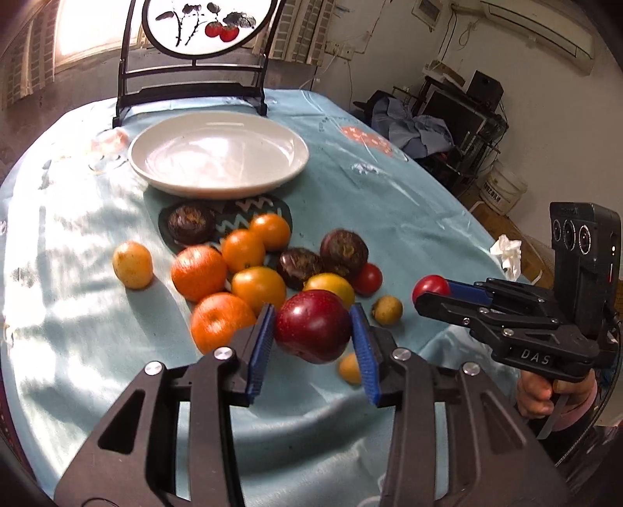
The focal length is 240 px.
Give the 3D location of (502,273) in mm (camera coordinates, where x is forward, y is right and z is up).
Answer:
(299, 313, -43)

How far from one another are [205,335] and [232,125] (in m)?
0.37

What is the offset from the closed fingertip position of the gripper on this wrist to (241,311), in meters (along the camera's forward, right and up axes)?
(0.012, -0.043, -0.005)

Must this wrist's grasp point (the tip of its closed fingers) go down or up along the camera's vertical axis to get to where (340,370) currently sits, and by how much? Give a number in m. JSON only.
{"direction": "down", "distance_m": 0.055}

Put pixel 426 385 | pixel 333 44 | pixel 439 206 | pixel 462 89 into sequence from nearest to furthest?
pixel 426 385 → pixel 439 206 → pixel 333 44 → pixel 462 89

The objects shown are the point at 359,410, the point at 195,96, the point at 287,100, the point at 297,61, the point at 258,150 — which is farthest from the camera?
the point at 297,61

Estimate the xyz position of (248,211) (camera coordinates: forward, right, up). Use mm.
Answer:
(257, -70, 40)

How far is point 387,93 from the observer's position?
1.15 meters

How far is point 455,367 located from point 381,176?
0.31 meters

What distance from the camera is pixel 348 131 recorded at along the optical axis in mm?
514

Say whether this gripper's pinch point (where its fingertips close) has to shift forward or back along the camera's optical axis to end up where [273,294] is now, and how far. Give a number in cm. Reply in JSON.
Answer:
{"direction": "forward", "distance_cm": 4.1}

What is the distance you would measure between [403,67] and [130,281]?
1769 millimetres

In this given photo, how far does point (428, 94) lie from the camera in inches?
49.99

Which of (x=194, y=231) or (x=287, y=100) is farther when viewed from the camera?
(x=287, y=100)

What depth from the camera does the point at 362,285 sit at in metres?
0.21

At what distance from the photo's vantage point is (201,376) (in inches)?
2.47

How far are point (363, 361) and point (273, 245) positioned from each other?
0.480 feet

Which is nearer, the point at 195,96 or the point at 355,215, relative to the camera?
the point at 355,215

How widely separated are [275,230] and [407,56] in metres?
1.68

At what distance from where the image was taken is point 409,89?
4.245 ft

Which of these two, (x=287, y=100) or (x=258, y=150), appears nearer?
(x=258, y=150)

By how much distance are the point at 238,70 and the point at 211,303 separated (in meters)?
0.56

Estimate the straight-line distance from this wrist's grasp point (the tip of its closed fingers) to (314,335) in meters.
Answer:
0.03

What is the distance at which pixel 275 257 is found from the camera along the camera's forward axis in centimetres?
22.3

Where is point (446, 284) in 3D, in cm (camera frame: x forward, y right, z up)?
(15.6, 10.0, -2.7)

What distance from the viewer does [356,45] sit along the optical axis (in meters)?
1.01

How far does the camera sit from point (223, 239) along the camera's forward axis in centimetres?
22.5
